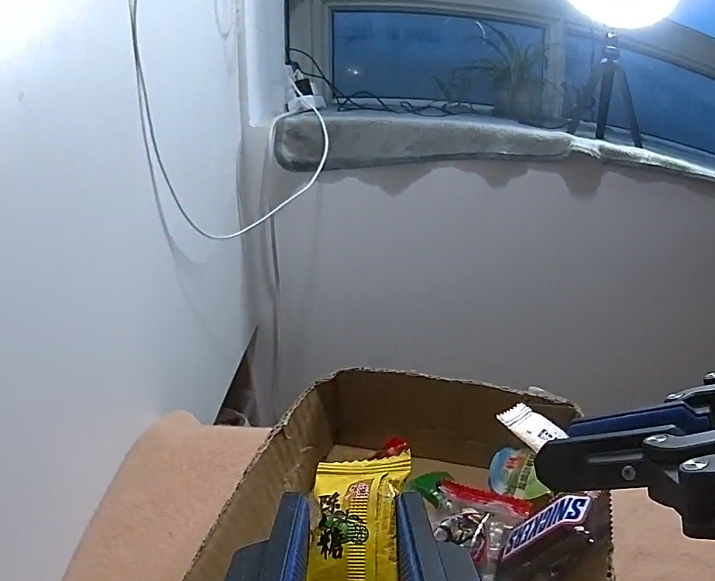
shallower of the spot at (x=672, y=117) and the spot at (x=562, y=572): spot at (x=562, y=572)
the spot at (x=328, y=176) depth (centimeters): 67.7
point-to-point distance the spot at (x=328, y=176)–the spot at (x=581, y=510) (centimeters): 57.6
camera depth of the spot at (x=300, y=367) (centimeters): 80.3
the spot at (x=111, y=62) depth (centimeters): 29.3
the spot at (x=581, y=510) depth (from camera) (centimeters): 18.5
